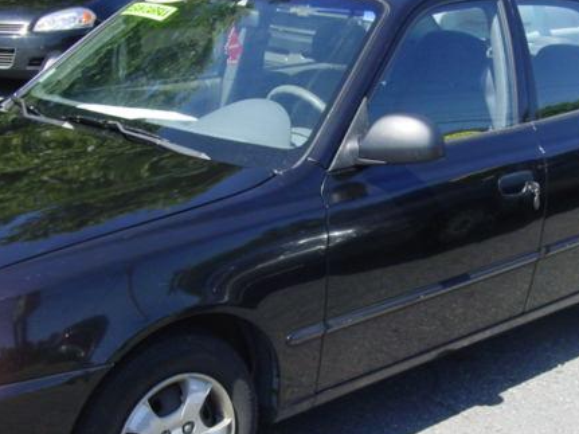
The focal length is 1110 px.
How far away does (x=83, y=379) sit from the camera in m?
2.97

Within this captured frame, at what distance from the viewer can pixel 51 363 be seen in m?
2.91

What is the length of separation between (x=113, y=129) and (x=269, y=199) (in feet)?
2.62

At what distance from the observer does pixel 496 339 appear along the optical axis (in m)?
5.23

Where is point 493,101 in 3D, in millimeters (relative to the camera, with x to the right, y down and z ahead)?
(792, -448, 4287)

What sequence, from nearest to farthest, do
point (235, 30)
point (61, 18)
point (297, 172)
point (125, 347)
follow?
point (125, 347), point (297, 172), point (235, 30), point (61, 18)

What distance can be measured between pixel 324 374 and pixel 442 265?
617 millimetres

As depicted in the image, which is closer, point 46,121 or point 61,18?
point 46,121

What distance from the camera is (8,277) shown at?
2.91 meters

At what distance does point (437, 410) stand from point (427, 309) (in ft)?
2.07

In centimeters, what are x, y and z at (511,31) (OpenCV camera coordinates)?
(88, -74, 439)

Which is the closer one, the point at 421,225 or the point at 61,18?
the point at 421,225

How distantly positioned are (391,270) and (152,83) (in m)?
1.18

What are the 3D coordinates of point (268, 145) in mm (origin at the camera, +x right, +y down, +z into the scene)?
(-72, -239, 3735)

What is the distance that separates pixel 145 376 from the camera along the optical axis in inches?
123

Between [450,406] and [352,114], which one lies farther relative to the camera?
[450,406]

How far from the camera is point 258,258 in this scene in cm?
336

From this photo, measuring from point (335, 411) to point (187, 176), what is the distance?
1305 millimetres

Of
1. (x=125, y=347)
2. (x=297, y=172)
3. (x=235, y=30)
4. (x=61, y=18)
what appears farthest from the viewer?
(x=61, y=18)

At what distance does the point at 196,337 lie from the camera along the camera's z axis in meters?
3.29

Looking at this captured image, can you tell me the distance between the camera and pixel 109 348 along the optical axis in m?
3.00

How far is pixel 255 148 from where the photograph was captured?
372cm

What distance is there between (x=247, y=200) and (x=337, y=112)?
0.51 meters
